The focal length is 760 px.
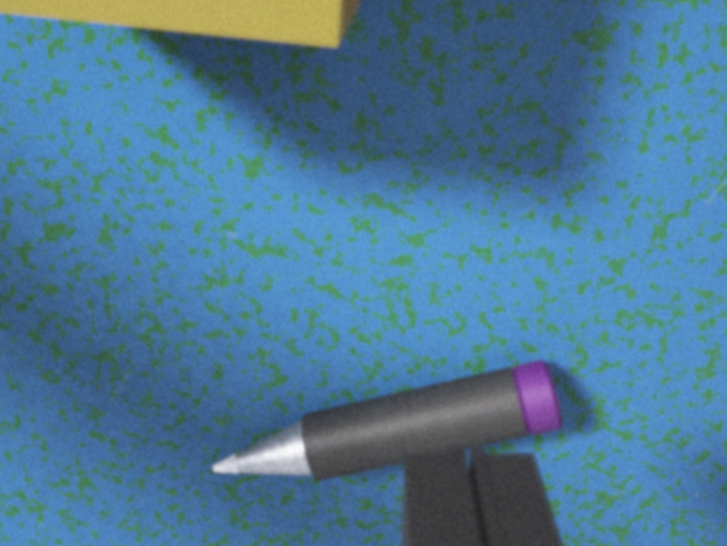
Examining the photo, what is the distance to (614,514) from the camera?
0.20 meters

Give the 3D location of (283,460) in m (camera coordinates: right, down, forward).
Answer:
(-0.019, 0.045, 0.182)

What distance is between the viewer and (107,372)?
0.623 ft

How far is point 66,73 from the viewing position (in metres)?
0.16

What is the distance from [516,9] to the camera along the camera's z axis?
0.15 m

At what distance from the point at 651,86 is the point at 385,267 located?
0.07 m

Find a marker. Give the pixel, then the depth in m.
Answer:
[408, 425], 0.175 m

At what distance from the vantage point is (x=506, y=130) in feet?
0.53

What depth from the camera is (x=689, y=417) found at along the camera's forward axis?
18.8 centimetres

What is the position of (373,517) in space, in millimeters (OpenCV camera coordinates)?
(3, 66, 206)

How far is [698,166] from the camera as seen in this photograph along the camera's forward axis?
0.16 m

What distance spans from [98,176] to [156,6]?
0.262ft

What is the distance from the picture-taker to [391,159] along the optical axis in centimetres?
16.4

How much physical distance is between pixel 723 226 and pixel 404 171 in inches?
2.85
